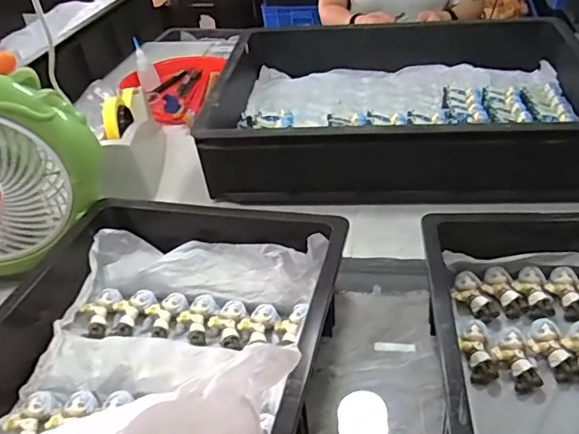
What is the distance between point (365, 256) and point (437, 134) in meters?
0.193

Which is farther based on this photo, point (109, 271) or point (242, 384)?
point (109, 271)

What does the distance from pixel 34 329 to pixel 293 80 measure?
592 millimetres

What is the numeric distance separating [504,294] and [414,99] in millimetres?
420

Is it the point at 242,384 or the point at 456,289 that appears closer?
the point at 242,384

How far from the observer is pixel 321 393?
0.503m

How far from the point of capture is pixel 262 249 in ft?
1.888

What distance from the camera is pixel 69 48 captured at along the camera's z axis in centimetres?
101.0

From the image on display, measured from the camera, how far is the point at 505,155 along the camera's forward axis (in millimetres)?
634

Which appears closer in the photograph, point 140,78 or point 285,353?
point 285,353

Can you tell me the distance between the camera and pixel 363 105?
0.870 metres

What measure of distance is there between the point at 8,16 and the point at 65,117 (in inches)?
39.17

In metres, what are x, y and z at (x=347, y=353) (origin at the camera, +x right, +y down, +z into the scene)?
(0.062, 0.142, 0.530)

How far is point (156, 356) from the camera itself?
20.15 inches

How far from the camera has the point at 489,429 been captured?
1.428 ft

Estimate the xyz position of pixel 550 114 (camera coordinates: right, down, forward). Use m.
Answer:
(0.380, -0.149, 0.717)

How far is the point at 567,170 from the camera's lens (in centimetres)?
61.6

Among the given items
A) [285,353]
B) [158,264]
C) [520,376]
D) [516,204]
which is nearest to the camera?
[285,353]

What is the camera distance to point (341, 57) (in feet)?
3.072

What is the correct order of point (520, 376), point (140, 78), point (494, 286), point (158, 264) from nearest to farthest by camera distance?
point (520, 376) → point (494, 286) → point (158, 264) → point (140, 78)

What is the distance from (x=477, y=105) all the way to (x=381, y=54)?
23.3 cm

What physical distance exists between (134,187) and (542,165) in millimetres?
559

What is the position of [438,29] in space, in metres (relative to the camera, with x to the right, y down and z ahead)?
(0.263, -0.329, 0.880)
